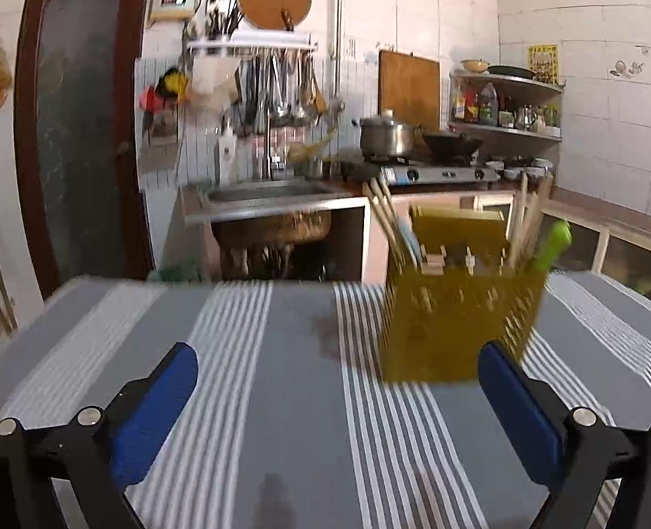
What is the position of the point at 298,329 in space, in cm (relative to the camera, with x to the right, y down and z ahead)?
(-3.2, 7.9, 41.0)

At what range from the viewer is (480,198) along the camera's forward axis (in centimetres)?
143.2

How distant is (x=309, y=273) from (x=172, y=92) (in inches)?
38.57

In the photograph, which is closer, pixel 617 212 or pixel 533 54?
pixel 617 212

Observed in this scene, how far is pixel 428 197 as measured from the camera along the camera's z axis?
4.193ft

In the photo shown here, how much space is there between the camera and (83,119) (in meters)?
1.124

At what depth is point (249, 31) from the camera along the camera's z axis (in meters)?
1.236

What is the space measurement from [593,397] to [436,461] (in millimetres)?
199

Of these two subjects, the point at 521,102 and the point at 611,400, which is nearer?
the point at 611,400

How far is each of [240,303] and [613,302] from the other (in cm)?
60.9

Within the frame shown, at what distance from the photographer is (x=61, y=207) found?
1.215 meters

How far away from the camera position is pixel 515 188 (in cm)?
155.5

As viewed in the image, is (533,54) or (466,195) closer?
(466,195)

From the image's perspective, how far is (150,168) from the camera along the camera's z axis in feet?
4.382

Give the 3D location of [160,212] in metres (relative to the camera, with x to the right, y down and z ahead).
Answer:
(-0.757, -0.231, 1.426)

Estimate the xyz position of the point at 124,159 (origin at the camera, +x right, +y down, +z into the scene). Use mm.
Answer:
(-890, -451, 1274)

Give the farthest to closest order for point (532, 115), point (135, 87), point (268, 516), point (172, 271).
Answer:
point (532, 115)
point (172, 271)
point (135, 87)
point (268, 516)

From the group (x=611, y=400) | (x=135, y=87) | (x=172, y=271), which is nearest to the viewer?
(x=611, y=400)

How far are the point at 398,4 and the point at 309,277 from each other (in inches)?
62.35

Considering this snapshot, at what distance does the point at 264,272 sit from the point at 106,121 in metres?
1.011

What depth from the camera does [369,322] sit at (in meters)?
0.429

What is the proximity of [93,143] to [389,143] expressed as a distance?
1301 millimetres

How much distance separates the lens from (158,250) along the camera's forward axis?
1485 mm
